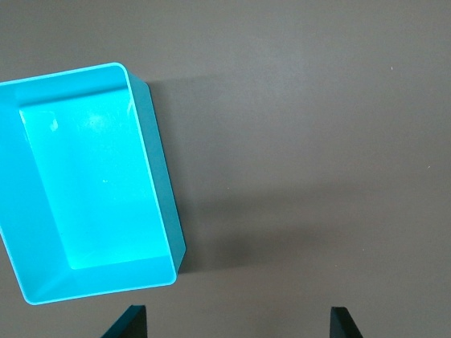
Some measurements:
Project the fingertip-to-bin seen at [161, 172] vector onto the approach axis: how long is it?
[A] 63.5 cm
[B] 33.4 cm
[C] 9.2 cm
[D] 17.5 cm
B
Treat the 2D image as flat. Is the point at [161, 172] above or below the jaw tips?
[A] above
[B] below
A
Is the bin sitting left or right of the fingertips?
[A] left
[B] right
A
